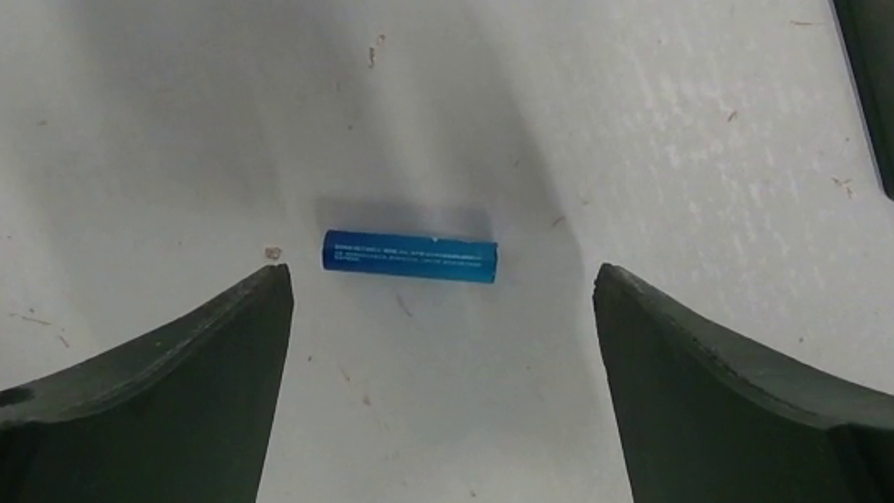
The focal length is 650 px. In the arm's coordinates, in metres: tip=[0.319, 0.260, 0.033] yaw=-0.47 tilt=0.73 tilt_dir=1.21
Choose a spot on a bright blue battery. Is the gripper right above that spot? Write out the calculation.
Bright blue battery: at (350, 251)
Going straight down, the gripper lands at: (447, 270)
Offset right in the picture ≈ -0.024 m
Offset up in the picture ≈ 0.003 m
Picture right, in the arm's axes = (cos(yaw), sin(yaw)) = (cos(-0.47), sin(-0.47)) = (0.892, -0.453)
Picture up, in the arm's axes = (-sin(yaw), cos(yaw)) = (0.453, 0.892)
Move = offset right * picture right + offset up * picture up = -0.024 * (0.892, -0.453) + 0.003 * (0.453, 0.892) = (-0.020, 0.014) m
Goal = tip + move = (0.319, 0.260) + (-0.020, 0.014) = (0.299, 0.274) m
Distance to move = sqrt((-0.020)^2 + 0.014^2) = 0.024 m
Lined up (within 0.02 m)? 0.024 >= 0.02, so no
